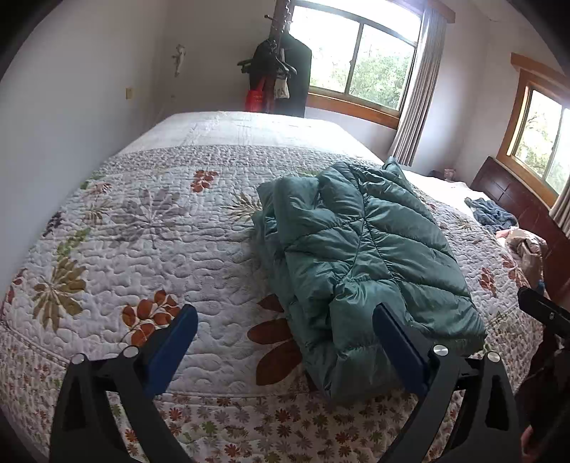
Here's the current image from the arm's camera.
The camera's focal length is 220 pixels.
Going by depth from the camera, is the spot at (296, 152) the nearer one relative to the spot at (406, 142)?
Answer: Yes.
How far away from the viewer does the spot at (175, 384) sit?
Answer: 6.1 inches, roughly.
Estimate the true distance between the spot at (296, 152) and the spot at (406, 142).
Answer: Just about 77.4 inches.
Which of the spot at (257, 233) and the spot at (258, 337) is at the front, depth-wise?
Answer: It looks like the spot at (258, 337) is nearer.
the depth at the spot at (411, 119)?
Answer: The camera is 68.1 inches from the spot at (411, 119).
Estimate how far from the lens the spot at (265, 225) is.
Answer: Roughly 9.9 inches.
